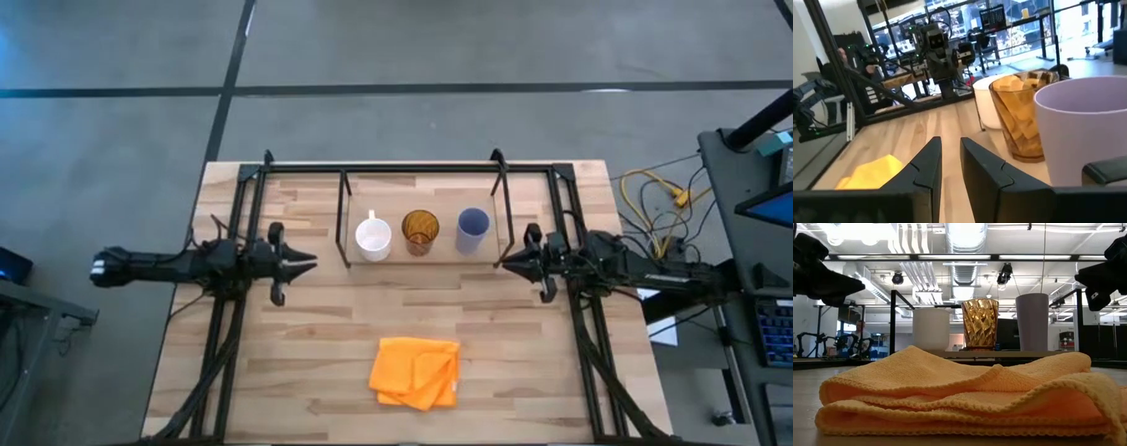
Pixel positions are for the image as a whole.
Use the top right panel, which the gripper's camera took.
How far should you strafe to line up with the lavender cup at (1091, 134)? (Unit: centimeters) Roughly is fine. 9cm right.
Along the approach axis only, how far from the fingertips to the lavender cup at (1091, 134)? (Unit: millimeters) Close to 17mm.
